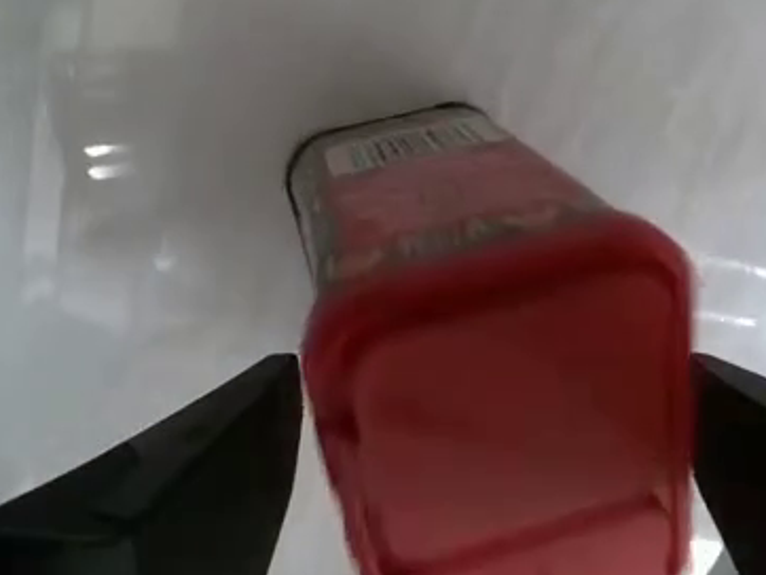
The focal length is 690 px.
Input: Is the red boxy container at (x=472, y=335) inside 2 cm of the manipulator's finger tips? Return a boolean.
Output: false
